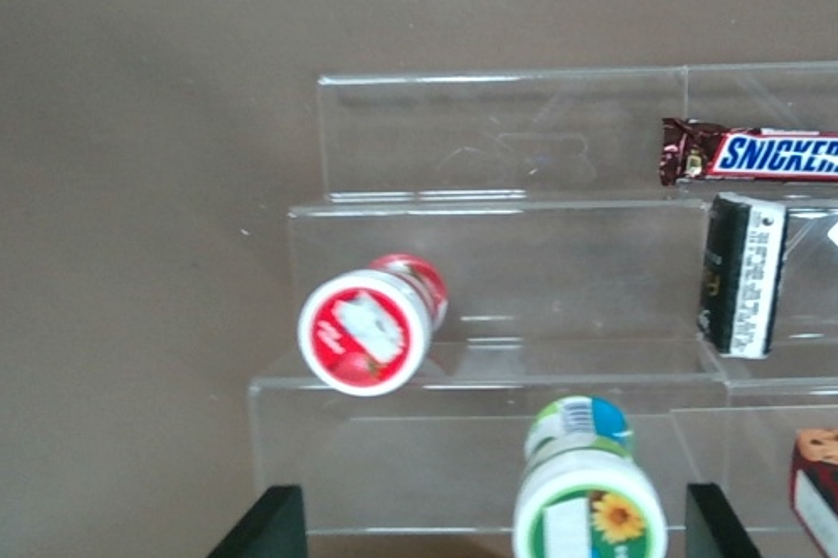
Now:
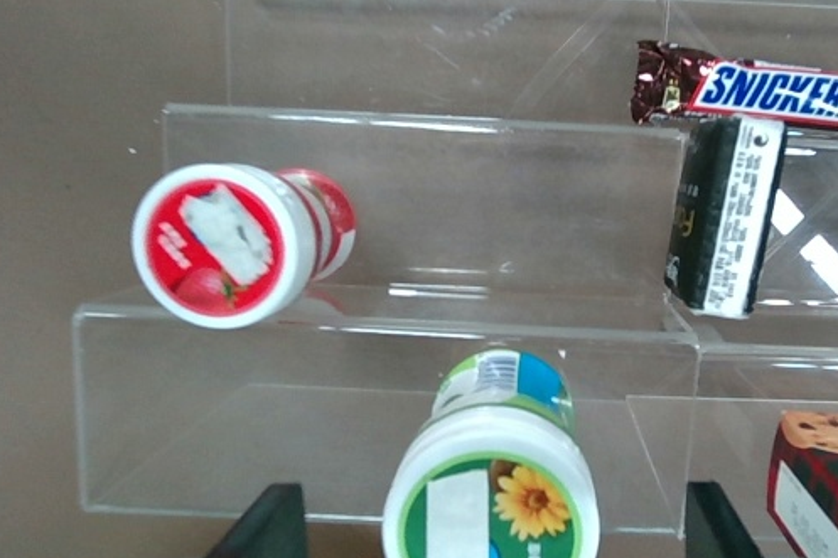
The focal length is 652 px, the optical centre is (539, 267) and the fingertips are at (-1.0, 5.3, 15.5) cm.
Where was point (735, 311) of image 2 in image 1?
[756, 353]
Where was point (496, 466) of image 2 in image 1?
[591, 495]
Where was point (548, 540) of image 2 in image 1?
[630, 543]
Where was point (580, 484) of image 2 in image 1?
[650, 503]
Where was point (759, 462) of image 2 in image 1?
[782, 470]
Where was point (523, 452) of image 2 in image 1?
[609, 484]
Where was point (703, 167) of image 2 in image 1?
[724, 242]
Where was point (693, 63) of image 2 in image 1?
[711, 135]
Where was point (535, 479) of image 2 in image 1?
[618, 502]
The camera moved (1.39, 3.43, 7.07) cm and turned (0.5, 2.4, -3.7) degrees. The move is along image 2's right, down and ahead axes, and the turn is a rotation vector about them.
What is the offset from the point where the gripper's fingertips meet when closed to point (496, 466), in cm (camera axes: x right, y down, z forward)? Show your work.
Match in image 1: (591, 495)
Lens distortion: small
With the camera's turn undone = (591, 495) rotated by (-0.5, -2.4, 3.7) degrees = (549, 503)
Parallax in x = 549 - 496 = 53 px
Pixels from centre = 549 - 539 = 10 px
Depth = (focal length × move right - pixels from centre × move ahead) / parallax = (652 × 1.39 - 10 × 7.07) / 53 = (906.28 - 70.7) / 53 = 835.58 / 53 = 15.8 cm
Right of the camera = (x - centre x) × depth / focal length = (496 - 539) × 15.8 / 652 = -1.0 cm
Down from the camera = (y - centre y) × depth / focal length = (466 - 267) × 15.8 / 652 = 4.8 cm
From the fingertips = (right, down, depth) - fingertips = (-1.0, 4.8, 15.8) - (-1.0, 5.3, 15.5) = (0.0, -0.5, 0.3) cm
Is that point where the fingertips would close? yes
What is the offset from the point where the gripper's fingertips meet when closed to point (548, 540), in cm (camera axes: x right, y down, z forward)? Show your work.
Match in image 1: (630, 543)
Lens distortion: small
With the camera's turn undone = (630, 543) rotated by (-0.5, -2.4, 3.7) degrees = (584, 553)
Parallax in x = 584 - 548 = 36 px
Pixels from centre = 584 - 539 = 45 px
Depth = (focal length × move right - pixels from centre × move ahead) / parallax = (652 × 1.39 - 45 × 7.07) / 36 = (906.28 - 318.15) / 36 = 588.13 / 36 = 16.3 cm
Right of the camera = (x - centre x) × depth / focal length = (548 - 539) × 16.3 / 652 = 0.2 cm
Down from the camera = (y - centre y) × depth / focal length = (540 - 267) × 16.3 / 652 = 6.8 cm
From the fingertips = (right, down, depth) - fingertips = (0.2, 6.8, 16.3) - (-1.0, 5.3, 15.5) = (1.2, 1.5, 0.8) cm
Is that point where the fingertips would close? maybe
